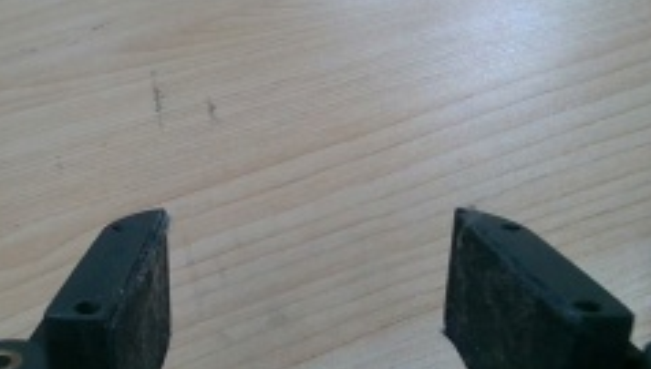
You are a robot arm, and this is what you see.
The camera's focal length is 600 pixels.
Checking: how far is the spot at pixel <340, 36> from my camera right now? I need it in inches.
~10.3 in
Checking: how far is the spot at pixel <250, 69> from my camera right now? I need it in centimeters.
~25.3 cm
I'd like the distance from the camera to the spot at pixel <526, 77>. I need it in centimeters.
~23.2 cm
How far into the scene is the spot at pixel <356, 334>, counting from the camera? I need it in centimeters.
~16.3 cm
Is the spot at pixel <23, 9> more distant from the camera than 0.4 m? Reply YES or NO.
NO
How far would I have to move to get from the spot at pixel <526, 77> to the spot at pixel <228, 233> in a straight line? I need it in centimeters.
~12.5 cm
